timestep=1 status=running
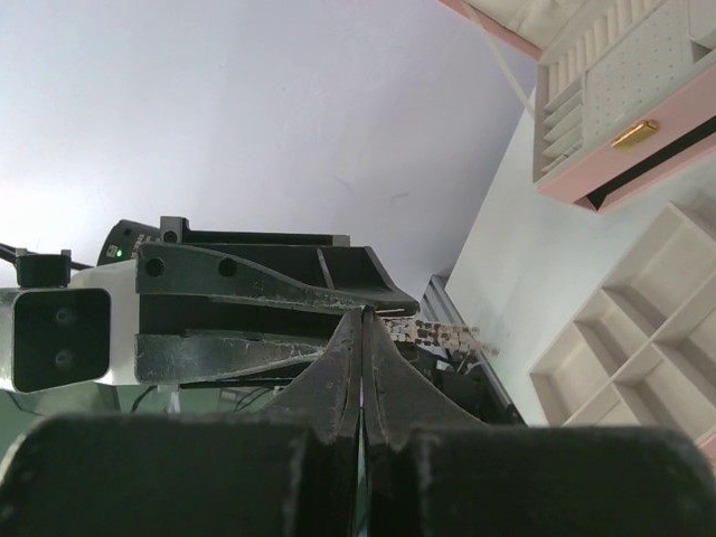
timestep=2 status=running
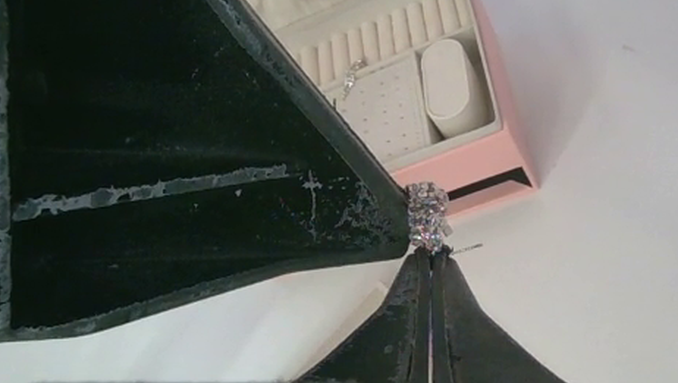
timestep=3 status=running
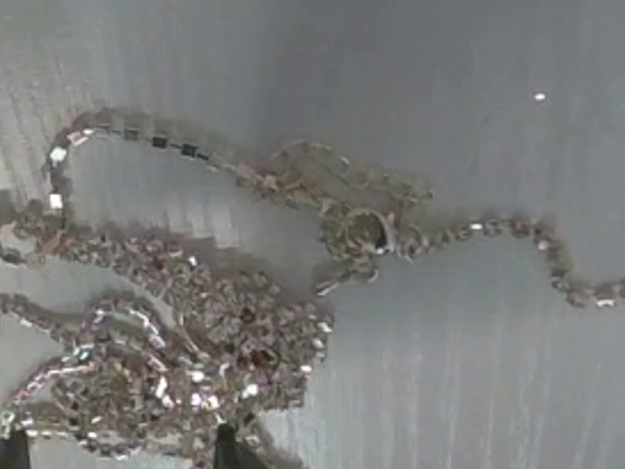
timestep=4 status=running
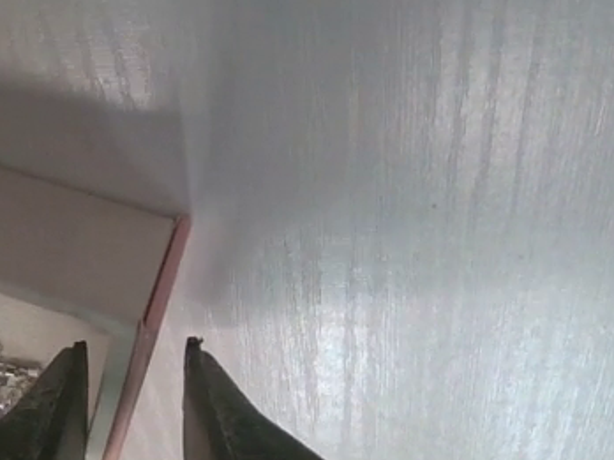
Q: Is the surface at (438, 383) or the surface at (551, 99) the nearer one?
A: Comparing how far the surface at (438, 383) and the surface at (551, 99) are from the camera, the nearer is the surface at (551, 99).
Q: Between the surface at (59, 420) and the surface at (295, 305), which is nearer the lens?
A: Depth-wise, of the surface at (295, 305) and the surface at (59, 420), the nearer is the surface at (59, 420).
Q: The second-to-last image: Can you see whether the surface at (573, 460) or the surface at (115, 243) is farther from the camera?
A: Of the surface at (573, 460) and the surface at (115, 243), the one sitting further away is the surface at (573, 460).
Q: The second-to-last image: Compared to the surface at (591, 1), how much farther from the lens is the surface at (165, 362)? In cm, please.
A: The offset in depth of the surface at (165, 362) relative to the surface at (591, 1) is 3.0 cm.
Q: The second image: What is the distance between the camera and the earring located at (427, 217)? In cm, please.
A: The earring located at (427, 217) has a depth from the camera of 13.9 cm.
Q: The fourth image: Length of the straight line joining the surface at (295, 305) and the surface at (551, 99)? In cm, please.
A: The 3D distance between the surface at (295, 305) and the surface at (551, 99) comes to 5.8 cm.
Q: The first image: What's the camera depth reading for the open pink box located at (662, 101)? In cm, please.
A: The distance from the camera to the open pink box located at (662, 101) comes out to 35.0 cm.
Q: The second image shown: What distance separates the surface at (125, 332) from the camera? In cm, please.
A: The surface at (125, 332) sits 59.3 cm from the camera.
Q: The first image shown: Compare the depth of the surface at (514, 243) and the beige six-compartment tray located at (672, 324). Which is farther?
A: Ranking the surface at (514, 243) and the beige six-compartment tray located at (672, 324) by depth, the farther comes out as the surface at (514, 243).
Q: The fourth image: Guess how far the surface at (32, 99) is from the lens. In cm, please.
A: The distance from the camera to the surface at (32, 99) comes out to 12.7 cm.
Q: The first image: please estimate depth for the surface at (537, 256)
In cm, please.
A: The distance from the camera to the surface at (537, 256) comes out to 59.1 cm.
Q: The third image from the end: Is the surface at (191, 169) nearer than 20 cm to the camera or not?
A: yes
